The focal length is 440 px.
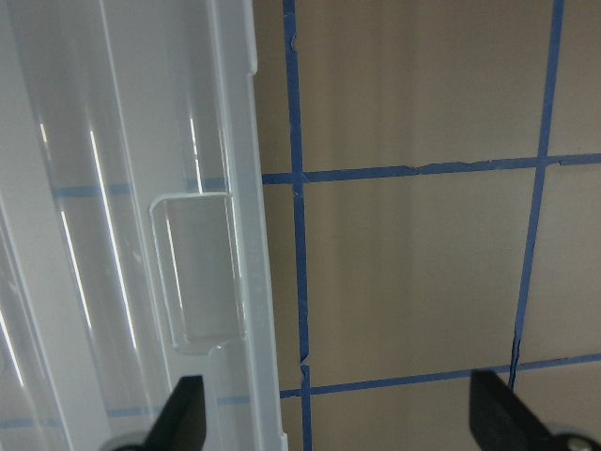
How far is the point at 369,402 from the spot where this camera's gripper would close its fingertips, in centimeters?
37.0

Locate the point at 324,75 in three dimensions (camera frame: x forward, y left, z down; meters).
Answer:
(0.376, -0.019, -0.129)

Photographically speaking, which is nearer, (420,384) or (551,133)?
(551,133)

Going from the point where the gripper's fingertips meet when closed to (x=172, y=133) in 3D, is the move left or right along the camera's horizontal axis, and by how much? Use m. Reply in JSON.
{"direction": "left", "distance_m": 0.124}

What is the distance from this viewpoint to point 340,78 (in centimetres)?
37.8

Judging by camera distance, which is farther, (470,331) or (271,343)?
(470,331)

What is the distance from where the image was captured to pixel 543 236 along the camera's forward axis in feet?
1.48

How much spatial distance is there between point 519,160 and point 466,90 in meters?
0.09

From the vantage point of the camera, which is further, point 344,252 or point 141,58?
point 344,252

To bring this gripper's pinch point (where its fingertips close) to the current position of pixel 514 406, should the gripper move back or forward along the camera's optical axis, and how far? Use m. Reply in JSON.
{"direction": "back", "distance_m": 0.041}

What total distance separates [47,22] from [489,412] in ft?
1.29

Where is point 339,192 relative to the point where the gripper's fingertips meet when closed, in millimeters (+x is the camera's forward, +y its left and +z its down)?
(251, -23, -89)

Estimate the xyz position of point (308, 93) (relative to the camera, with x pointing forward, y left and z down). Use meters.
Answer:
(0.379, -0.005, -0.115)

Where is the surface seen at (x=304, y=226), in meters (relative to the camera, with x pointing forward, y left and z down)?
(0.418, -0.002, 0.001)

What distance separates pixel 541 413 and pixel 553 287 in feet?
0.57

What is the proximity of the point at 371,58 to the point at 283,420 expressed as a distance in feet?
1.27

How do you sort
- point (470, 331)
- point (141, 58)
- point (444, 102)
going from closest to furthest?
1. point (141, 58)
2. point (444, 102)
3. point (470, 331)

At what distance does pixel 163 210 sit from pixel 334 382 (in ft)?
0.85

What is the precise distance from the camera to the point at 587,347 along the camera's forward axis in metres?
0.51

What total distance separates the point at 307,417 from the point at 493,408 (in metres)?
0.40

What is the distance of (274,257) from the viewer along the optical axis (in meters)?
0.42

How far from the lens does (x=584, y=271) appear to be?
18.58 inches

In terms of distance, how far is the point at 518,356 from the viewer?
0.50 m

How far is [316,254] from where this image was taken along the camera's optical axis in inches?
16.89

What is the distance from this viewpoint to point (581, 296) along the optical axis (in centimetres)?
48.2

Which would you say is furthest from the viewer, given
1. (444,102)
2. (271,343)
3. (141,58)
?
(444,102)

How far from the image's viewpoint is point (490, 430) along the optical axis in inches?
5.08
